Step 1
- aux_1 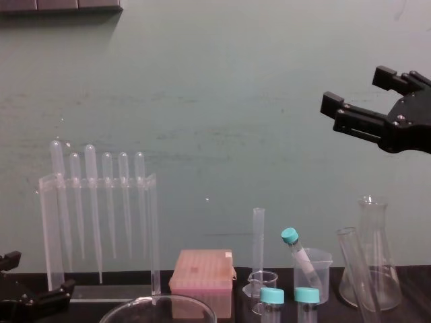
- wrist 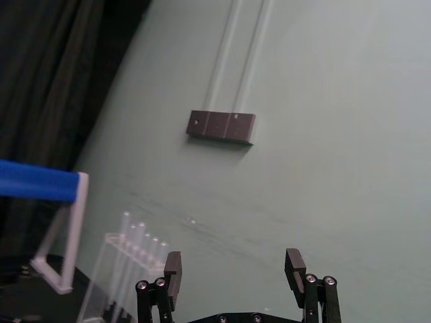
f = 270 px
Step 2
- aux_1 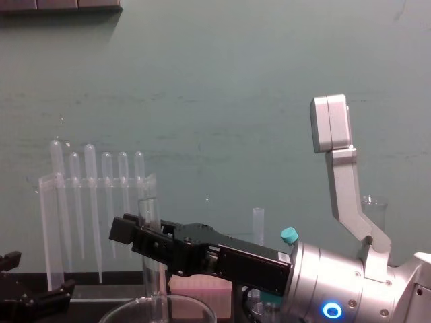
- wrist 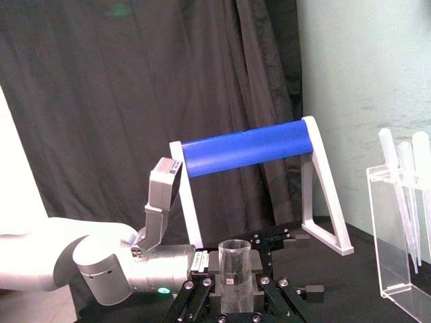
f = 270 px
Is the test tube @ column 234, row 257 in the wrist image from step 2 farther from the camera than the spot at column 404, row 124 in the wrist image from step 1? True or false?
False
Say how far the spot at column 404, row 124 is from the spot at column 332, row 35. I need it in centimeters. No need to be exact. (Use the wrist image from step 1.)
About 33 cm
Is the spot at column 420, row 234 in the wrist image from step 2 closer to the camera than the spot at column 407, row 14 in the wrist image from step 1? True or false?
False
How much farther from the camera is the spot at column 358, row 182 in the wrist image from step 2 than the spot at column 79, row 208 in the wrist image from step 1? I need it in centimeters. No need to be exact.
38 cm
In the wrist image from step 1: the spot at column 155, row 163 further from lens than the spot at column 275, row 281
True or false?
True
